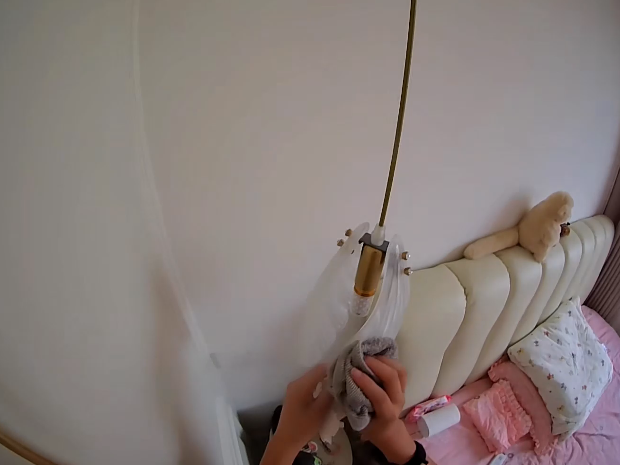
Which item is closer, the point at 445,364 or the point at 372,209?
the point at 372,209

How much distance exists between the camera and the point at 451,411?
72.4cm

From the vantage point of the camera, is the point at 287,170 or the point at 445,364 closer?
the point at 287,170

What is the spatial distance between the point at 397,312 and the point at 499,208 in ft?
1.945

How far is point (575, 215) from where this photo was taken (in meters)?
0.886

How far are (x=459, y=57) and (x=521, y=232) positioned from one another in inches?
20.55

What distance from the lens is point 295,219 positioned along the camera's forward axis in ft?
1.936

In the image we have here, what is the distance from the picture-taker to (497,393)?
766mm

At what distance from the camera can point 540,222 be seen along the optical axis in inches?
24.97

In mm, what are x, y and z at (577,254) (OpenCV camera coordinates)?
(1051, 100, 781)

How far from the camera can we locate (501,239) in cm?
71.8

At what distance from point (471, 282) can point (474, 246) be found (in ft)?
0.367

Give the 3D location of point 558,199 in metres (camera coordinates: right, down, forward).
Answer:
(0.699, -0.086, 0.596)

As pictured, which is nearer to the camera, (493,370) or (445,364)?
(445,364)

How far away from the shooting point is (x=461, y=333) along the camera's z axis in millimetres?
685

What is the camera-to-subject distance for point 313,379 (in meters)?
0.322

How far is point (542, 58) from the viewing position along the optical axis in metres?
0.556

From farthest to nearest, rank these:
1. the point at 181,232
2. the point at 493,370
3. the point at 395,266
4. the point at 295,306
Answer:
1. the point at 493,370
2. the point at 295,306
3. the point at 181,232
4. the point at 395,266

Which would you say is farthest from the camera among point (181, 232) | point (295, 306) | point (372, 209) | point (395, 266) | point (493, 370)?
point (493, 370)

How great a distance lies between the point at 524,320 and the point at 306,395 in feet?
2.968

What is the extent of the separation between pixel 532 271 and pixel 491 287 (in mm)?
199

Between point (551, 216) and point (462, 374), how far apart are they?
0.581 meters

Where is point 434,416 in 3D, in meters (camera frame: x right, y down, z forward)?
(0.385, 0.581, 0.722)
